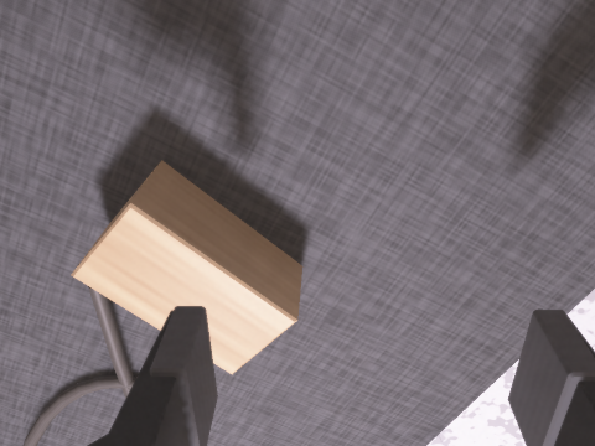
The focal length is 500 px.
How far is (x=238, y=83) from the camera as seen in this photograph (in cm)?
13.2

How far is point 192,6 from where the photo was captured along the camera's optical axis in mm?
123

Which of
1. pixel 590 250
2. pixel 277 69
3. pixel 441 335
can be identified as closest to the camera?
pixel 277 69

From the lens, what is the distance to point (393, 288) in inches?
6.46

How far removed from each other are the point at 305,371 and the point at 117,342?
2.71 inches

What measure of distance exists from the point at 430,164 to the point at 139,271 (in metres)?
0.09

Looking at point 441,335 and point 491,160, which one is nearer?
point 491,160

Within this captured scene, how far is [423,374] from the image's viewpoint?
0.18 m

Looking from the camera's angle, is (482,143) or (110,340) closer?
(482,143)

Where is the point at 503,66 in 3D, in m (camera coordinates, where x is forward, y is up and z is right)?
(0.125, 0.040, 0.053)

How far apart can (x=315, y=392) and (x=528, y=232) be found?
0.10 meters

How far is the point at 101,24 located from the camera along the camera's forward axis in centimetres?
12.7

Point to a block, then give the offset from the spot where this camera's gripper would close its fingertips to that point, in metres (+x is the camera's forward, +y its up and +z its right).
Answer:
(195, 266), offset (0.027, 0.016, -0.041)

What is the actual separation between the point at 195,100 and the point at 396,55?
5.5cm

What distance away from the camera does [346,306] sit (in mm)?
169

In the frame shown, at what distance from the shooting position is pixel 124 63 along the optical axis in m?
0.13

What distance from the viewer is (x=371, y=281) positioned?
16.3cm

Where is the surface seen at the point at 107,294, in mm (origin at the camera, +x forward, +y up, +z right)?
(137, -19, -52)
